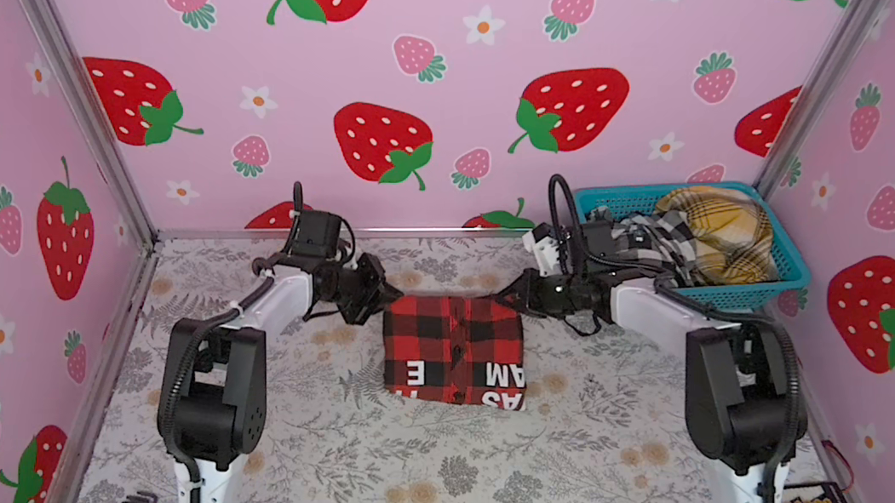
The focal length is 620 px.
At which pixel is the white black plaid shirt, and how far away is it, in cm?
(662, 240), 110.0 cm
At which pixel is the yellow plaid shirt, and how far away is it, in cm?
(734, 235), 108.6 cm
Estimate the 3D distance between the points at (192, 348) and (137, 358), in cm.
59.2
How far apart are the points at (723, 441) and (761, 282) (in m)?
0.579
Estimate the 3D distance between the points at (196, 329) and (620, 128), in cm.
81.8
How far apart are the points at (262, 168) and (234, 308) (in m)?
0.577
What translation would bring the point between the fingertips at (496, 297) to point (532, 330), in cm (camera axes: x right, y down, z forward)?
7.1, 5.8, 5.4
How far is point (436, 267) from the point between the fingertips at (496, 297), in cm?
18.2
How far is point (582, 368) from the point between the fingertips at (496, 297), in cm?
18.8
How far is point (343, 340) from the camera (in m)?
1.083
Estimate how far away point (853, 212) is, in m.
0.921
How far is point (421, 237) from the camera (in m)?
1.222
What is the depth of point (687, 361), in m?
0.614
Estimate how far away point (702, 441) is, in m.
0.615
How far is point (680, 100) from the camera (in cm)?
105.4
